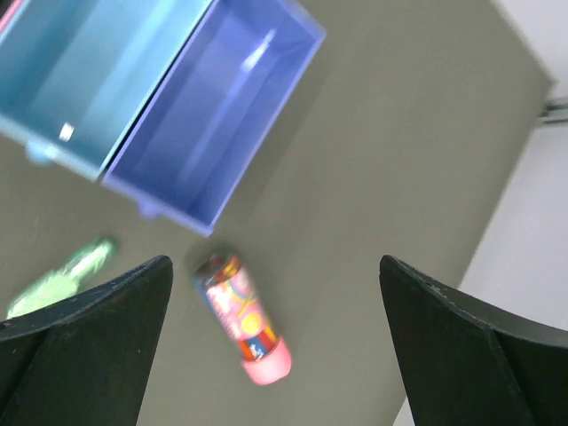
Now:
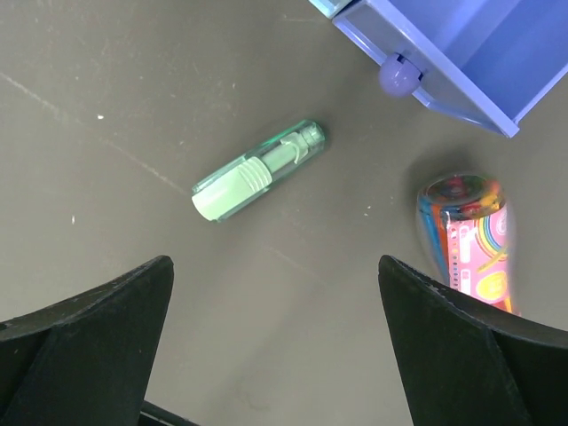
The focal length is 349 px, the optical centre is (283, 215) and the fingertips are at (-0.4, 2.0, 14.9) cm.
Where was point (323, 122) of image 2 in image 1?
[113, 237]
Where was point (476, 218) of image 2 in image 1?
[223, 282]
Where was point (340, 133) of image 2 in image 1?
[127, 244]
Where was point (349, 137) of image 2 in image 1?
[135, 245]
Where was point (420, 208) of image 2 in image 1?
[193, 283]
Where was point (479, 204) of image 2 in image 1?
[223, 272]
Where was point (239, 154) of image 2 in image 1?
[49, 268]
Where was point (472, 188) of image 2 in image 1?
[221, 262]
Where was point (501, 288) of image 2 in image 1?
[258, 323]
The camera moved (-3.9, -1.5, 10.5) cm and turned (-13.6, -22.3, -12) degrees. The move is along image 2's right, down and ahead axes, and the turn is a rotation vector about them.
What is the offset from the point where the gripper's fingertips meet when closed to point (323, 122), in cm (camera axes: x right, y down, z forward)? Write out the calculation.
Same point in image 1: (113, 237)
Lens distortion: small
Without the rotation = (113, 237) rotated by (13.6, 22.3, 12) degrees = (266, 135)
Disparity in x = 266 - 323 = -57 px
Pixels from centre = 266 - 283 = -17 px
Depth = (focal length * move right - pixels from centre * move ahead) / disparity = (349 * (-3.9) - (-17) * 10.5) / (-57) = (-1361.1 - (-178.5)) / (-57) = -1182.6 / (-57) = 20.7 cm
Right of the camera = (x - centre x) * depth / focal length = (323 - 283) * 20.7 / 349 = 2.4 cm
Down from the camera = (y - centre y) * depth / focal length = (122 - 215) * 20.7 / 349 = -5.5 cm
Offset = (right, down, depth) - fingertips = (2.4, -5.5, 20.7) - (-0.4, 2.0, 14.9) = (2.8, -7.5, 5.8) cm
Between the fingers? no
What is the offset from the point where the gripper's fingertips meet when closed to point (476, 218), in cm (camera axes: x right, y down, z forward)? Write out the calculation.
Same point in image 1: (223, 282)
Lens distortion: small
Without the rotation = (223, 282) rotated by (13.6, 22.3, 12) degrees = (356, 199)
Disparity in x = 356 - 476 = -120 px
Pixels from centre = 356 - 283 = 73 px
Depth = (focal length * move right - pixels from centre * move ahead) / disparity = (349 * (-3.9) - 73 * 10.5) / (-120) = (-1361.1 - 766.5) / (-120) = -2127.6 / (-120) = 17.7 cm
Right of the camera = (x - centre x) * depth / focal length = (476 - 283) * 17.7 / 349 = 9.8 cm
Down from the camera = (y - centre y) * depth / focal length = (218 - 215) * 17.7 / 349 = 0.2 cm
Offset = (right, down, depth) - fingertips = (9.8, 0.2, 17.7) - (-0.4, 2.0, 14.9) = (10.2, -1.8, 2.8) cm
Between the fingers? no
